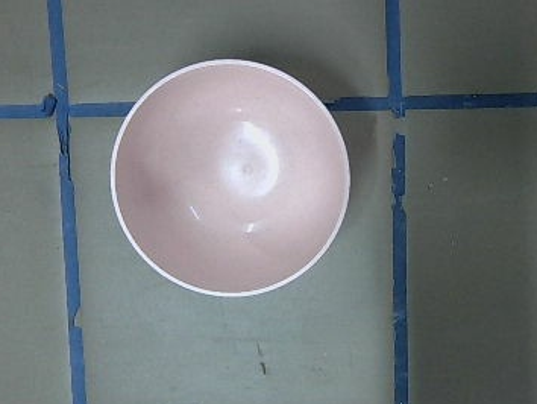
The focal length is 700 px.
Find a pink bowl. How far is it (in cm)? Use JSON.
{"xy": [231, 170], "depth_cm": 49.8}
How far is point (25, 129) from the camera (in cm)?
50.2
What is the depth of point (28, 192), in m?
0.507
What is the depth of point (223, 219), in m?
0.500
